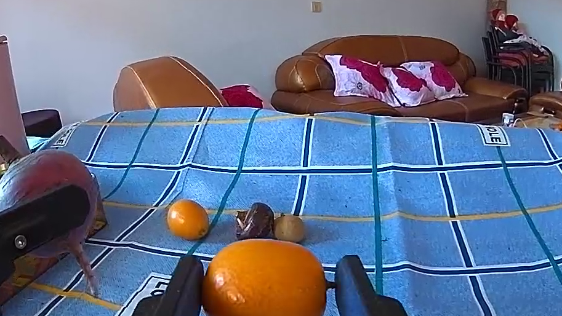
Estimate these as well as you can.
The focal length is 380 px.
(1) What's the actual width across the small orange fruit at (188, 220)?
Solution: The small orange fruit at (188, 220): about 41 mm.
